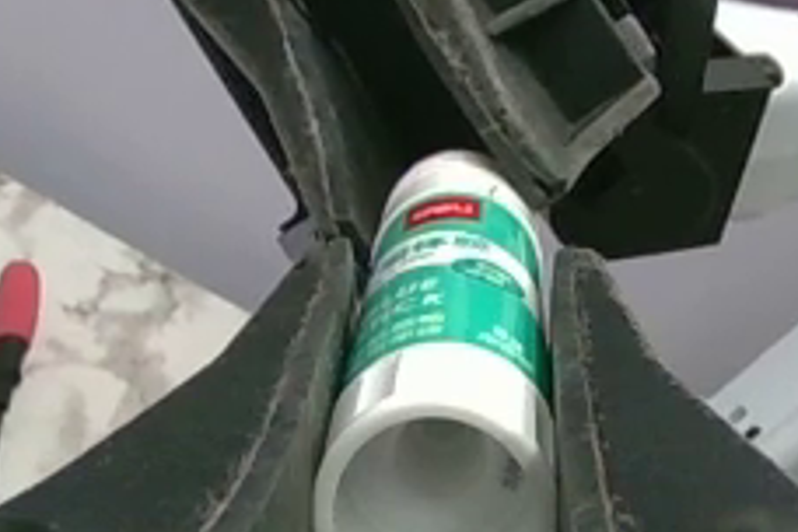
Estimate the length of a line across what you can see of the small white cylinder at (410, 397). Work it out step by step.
Physical span ≈ 1.6 cm
Edge pixels: (337, 397), (547, 397)
Span in the image = 547 - 337 = 210 px
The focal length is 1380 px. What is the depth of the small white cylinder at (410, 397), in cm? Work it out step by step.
Distance from the camera = focal length * physical span / span in the image = 1380 * 1.6 / 210 = 10.5 cm
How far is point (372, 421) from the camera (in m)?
0.099
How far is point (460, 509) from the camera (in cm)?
7.8
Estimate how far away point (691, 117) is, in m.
0.369
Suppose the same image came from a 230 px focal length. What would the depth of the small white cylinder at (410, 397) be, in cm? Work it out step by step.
Distance from the camera = focal length * physical span / span in the image = 230 * 1.6 / 210 = 1.8 cm
